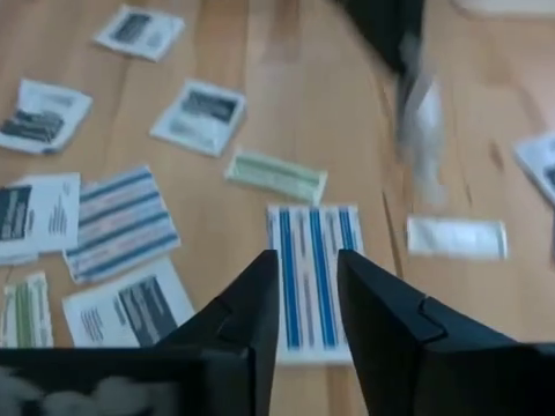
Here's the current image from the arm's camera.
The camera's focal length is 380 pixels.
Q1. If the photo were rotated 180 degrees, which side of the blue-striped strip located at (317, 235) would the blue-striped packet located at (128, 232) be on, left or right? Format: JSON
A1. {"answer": "right"}

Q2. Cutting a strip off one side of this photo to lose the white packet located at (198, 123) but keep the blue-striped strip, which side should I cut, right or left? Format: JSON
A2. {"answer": "left"}

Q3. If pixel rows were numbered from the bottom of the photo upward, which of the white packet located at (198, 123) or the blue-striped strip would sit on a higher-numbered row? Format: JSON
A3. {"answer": "the white packet"}

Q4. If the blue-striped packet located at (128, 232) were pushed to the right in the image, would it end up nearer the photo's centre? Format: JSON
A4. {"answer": "yes"}

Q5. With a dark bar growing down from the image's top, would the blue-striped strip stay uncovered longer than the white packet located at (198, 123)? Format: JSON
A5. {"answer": "yes"}

